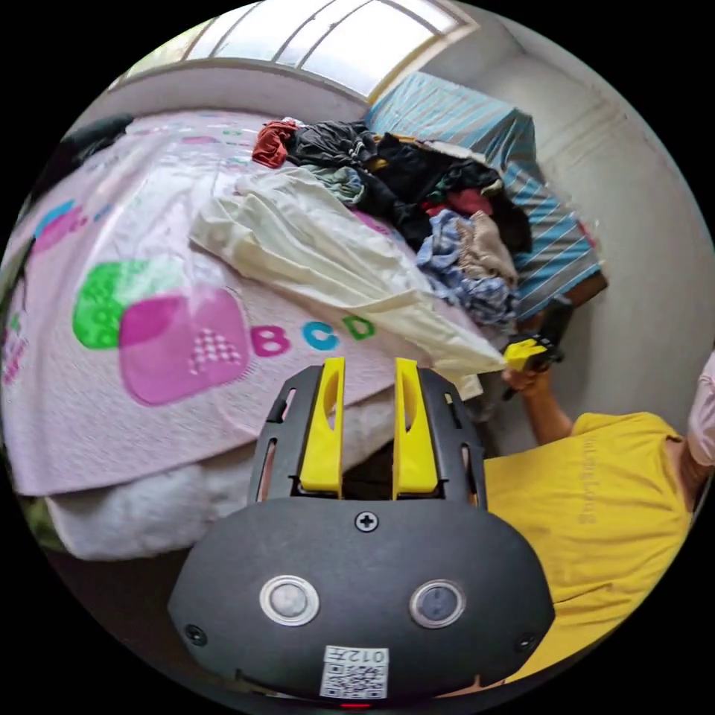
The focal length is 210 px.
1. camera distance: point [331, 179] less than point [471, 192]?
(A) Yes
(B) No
A
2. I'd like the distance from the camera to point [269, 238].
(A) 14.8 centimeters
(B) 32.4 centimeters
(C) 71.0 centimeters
B
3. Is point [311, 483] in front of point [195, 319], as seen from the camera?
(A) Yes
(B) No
A
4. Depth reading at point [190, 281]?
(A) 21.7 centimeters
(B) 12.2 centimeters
A
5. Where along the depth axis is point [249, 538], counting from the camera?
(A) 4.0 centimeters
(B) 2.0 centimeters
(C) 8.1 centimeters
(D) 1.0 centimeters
A
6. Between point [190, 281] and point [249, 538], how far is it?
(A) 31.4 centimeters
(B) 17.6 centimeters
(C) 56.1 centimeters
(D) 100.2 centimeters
A
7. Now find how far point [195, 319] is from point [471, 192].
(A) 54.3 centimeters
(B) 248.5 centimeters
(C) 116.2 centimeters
C
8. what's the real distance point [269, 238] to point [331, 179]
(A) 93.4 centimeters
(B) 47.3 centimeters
B
